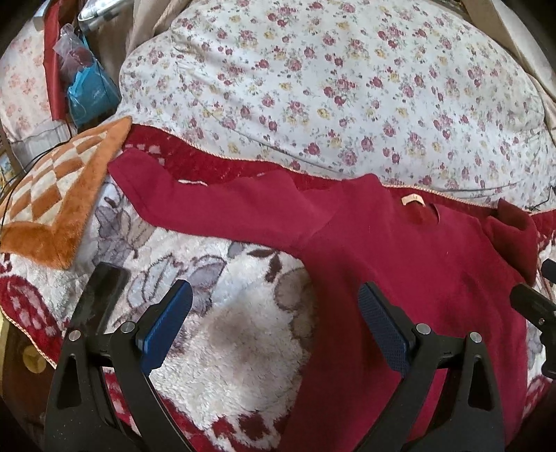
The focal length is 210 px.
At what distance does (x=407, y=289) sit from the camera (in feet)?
0.618

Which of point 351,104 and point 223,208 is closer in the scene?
point 223,208

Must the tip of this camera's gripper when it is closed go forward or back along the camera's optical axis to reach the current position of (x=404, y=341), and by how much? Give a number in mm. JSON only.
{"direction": "back", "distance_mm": 70}

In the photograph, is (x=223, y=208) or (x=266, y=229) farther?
(x=223, y=208)

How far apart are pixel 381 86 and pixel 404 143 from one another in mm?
133

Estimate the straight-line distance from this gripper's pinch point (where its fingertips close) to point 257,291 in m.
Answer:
0.084

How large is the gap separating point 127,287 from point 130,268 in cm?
3.2

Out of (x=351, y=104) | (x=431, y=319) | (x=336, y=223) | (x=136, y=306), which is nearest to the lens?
(x=431, y=319)

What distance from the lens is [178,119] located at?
1.438 feet

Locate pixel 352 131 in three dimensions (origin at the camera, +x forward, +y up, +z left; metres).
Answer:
(0.375, 0.191, -0.154)

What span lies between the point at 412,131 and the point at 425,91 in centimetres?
11.6

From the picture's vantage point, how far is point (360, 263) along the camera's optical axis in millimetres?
206

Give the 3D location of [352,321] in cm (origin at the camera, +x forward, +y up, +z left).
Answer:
(16.3, -8.0, -6.7)

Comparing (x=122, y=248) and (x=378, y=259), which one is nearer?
(x=378, y=259)

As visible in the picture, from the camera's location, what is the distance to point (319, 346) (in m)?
0.160

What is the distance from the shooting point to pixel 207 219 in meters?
0.285

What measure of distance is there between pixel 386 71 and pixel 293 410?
56.6cm

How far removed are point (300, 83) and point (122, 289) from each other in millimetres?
487

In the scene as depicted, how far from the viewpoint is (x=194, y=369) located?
0.153 metres

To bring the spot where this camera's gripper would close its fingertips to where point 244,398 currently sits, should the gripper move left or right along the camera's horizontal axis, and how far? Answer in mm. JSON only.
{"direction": "left", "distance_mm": 26}

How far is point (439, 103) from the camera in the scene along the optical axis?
317mm

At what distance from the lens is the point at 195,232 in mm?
276

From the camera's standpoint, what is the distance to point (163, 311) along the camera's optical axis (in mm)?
79

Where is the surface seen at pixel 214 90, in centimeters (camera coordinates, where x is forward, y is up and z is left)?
(40.7, 31.8, 14.0)

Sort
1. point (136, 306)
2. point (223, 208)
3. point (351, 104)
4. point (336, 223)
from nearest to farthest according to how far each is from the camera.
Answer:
point (136, 306), point (336, 223), point (223, 208), point (351, 104)

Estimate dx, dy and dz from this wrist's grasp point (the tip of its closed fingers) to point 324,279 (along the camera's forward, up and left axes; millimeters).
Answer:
(64, -13, -47)

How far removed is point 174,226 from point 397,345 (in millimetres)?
302
